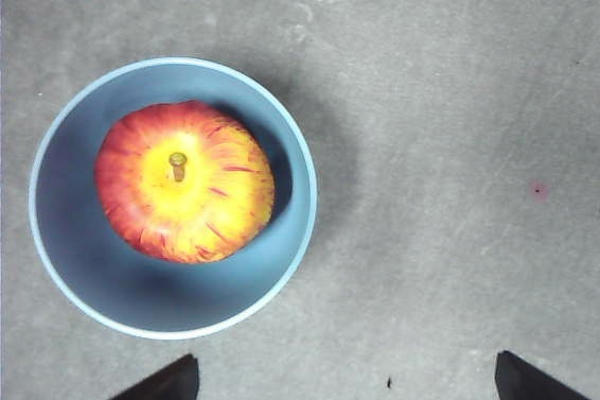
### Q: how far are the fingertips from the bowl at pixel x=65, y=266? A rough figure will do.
14 centimetres.

